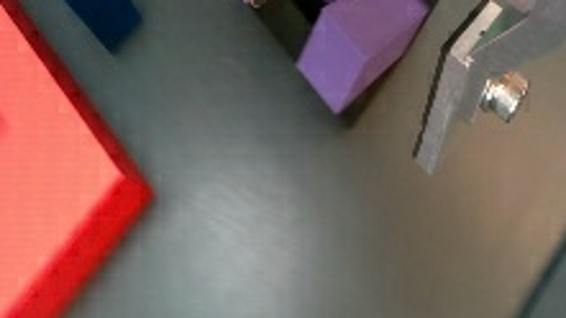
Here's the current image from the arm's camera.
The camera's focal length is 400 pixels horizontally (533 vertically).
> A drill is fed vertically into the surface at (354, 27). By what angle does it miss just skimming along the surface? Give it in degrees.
51°
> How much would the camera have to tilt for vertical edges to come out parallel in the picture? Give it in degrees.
78°
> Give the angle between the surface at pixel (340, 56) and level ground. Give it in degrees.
51°
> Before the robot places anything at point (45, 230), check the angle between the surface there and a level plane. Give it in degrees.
1°
